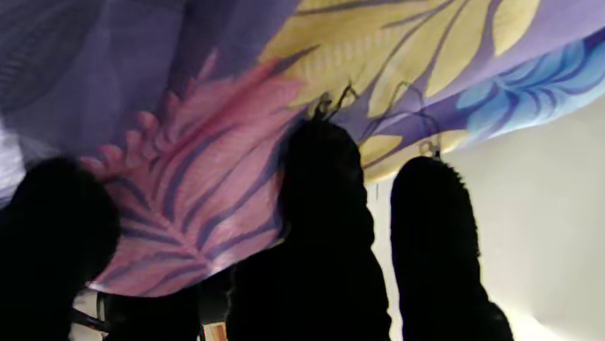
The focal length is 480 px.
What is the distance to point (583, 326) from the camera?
0.602 metres

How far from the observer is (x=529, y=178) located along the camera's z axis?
2.155ft

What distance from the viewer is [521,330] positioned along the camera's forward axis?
643 millimetres

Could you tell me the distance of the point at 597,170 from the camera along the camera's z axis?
2.038ft

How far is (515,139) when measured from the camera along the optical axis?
0.674 metres

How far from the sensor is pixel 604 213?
24.07 inches

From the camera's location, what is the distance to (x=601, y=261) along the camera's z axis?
1.981 ft

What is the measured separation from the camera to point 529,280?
63.8 centimetres
